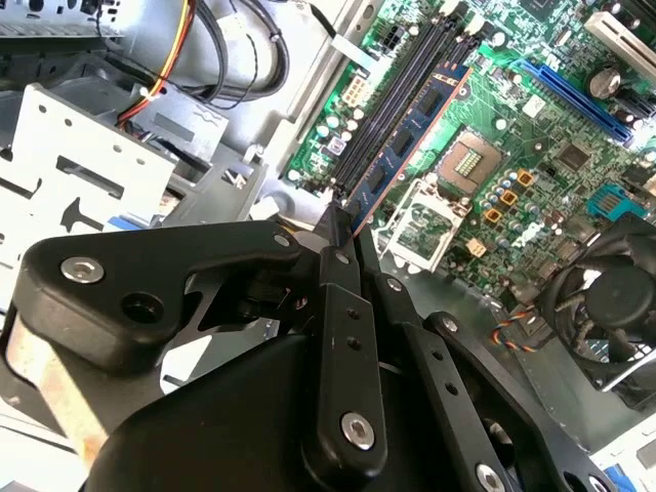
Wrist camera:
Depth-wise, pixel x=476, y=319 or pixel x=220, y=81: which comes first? I'd say pixel x=220, y=81.
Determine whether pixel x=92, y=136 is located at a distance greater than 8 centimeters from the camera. yes
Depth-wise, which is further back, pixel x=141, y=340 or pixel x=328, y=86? Pixel x=328, y=86, it's more distant.
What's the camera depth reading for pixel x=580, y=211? About 33.2 centimeters from the camera.
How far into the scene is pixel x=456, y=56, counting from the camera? Approximately 27.7 centimeters.
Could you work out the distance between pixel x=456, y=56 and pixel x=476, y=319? I'd say 20.5 centimeters.
